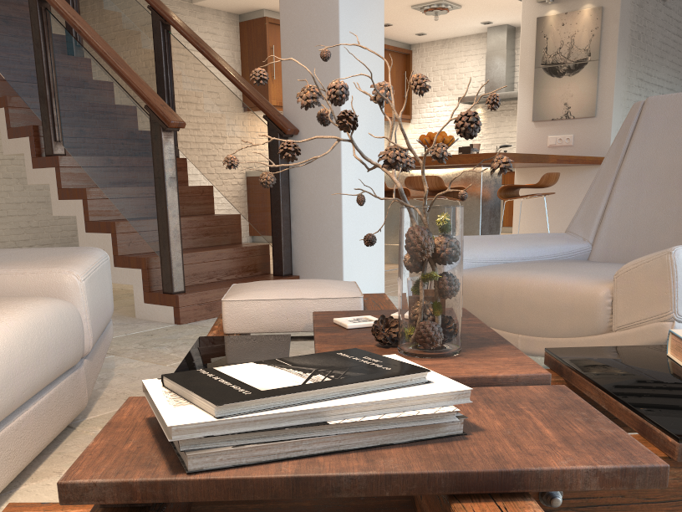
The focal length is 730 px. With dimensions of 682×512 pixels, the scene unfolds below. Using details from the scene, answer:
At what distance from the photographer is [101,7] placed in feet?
18.1

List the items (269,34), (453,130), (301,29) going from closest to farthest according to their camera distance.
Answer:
(301,29) < (269,34) < (453,130)

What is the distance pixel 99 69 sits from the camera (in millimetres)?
4157

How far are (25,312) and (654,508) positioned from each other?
1463 mm

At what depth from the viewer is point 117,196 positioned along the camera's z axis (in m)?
4.18

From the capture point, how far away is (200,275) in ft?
14.2

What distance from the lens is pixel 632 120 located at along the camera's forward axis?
113 inches

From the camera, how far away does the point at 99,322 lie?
2.34 meters

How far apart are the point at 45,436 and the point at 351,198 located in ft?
9.46

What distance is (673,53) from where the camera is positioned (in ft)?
29.7

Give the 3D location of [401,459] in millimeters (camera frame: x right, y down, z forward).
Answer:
(73, 240, 842)

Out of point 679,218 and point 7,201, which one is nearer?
point 679,218

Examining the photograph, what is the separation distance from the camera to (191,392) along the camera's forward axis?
0.89 m

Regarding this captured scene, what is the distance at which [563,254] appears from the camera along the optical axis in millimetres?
2779

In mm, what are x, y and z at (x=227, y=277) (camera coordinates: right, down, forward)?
(-698, 132, 4506)

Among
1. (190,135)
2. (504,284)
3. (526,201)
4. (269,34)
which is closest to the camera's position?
(504,284)

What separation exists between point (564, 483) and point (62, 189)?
4.15 meters

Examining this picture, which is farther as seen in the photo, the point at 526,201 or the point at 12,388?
the point at 526,201

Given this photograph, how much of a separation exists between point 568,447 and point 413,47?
11676 millimetres

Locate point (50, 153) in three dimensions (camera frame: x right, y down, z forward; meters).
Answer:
(-1.75, -0.61, 4.48)

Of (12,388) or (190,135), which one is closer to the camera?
(12,388)

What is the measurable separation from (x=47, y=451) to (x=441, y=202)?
4.84 metres

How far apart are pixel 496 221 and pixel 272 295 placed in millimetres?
4620
